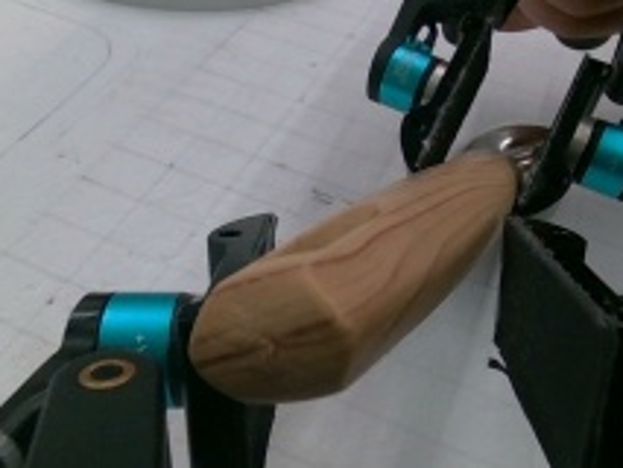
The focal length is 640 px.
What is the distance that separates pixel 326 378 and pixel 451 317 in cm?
13.2

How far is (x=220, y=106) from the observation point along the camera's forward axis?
0.853ft

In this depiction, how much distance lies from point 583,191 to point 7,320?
20.6cm

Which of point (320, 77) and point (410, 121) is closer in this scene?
point (410, 121)

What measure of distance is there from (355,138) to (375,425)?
0.396ft

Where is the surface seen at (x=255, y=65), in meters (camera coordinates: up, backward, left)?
(0.074, -0.281, 0.024)

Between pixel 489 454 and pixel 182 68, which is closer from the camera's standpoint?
pixel 489 454

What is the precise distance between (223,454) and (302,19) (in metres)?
0.26

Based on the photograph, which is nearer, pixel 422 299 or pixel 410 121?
pixel 422 299

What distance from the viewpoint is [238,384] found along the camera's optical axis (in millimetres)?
76

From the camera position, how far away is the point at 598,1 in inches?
7.64

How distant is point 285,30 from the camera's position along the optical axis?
30.2 centimetres

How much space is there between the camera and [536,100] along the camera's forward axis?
28.2 cm

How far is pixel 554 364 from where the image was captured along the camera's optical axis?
85 mm

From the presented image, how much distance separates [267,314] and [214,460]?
0.077 feet

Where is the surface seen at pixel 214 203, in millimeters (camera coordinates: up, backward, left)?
(11, -223, 33)

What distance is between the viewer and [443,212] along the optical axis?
9.3cm

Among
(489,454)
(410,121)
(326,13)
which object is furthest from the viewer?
(326,13)

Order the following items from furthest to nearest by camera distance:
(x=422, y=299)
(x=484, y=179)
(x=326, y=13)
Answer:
(x=326, y=13), (x=484, y=179), (x=422, y=299)

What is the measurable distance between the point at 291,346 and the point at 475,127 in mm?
214

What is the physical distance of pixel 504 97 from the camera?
0.28 metres

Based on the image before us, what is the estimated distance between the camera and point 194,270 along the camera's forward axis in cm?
20.3

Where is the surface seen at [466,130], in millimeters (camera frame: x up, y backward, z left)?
(43, -263, -65)
